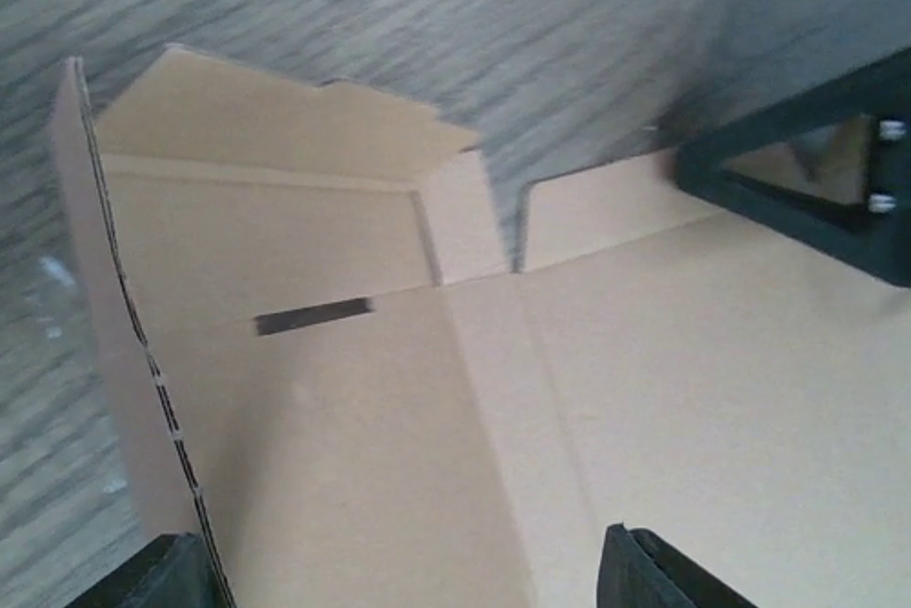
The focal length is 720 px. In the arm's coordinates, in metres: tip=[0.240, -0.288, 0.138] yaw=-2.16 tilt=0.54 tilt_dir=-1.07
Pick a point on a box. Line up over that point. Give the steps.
Box: pixel (417, 425)
Spot straight below the gripper: (293, 443)
Offset right in the picture ≈ 0.040 m
Offset up in the picture ≈ 0.004 m
Picture right, in the arm's axes = (cos(yaw), sin(yaw)) = (cos(-2.16), sin(-2.16)) = (-0.556, -0.831)
Picture up, in the arm's axes = (-sin(yaw), cos(yaw)) = (0.831, -0.556)
Move = offset right × picture right + offset up × picture up = 0.040 × (-0.556, -0.831) + 0.004 × (0.831, -0.556) = (-0.019, -0.035) m
Target = tip + move = (0.240, -0.288) + (-0.019, -0.035) = (0.221, -0.323) m
Length of the move = √((-0.019)² + (-0.035)²) = 0.040 m
Lined up before the move (within 0.02 m)? 0.040 ≥ 0.02, so no
